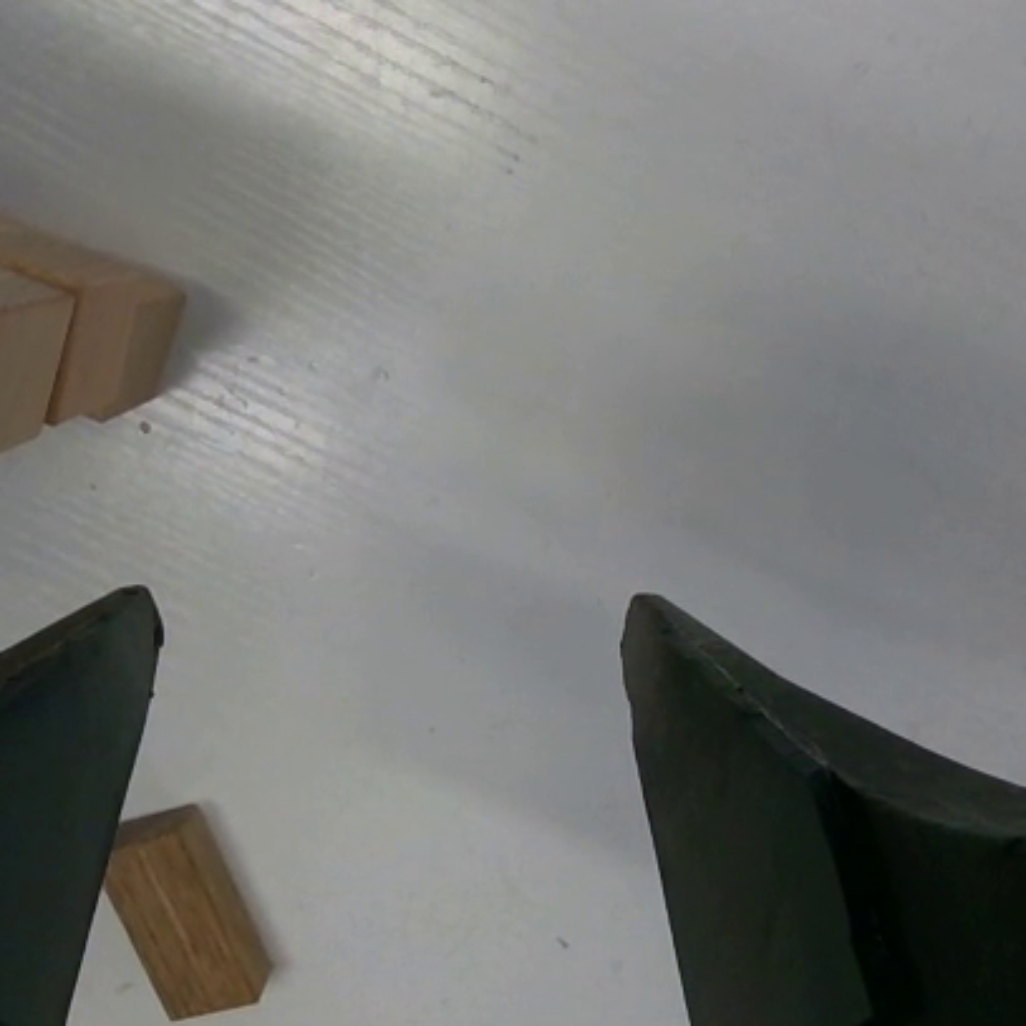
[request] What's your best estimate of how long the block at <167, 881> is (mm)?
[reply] 61mm
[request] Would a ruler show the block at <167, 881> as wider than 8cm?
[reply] no
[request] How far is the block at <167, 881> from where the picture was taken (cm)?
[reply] 27.6cm
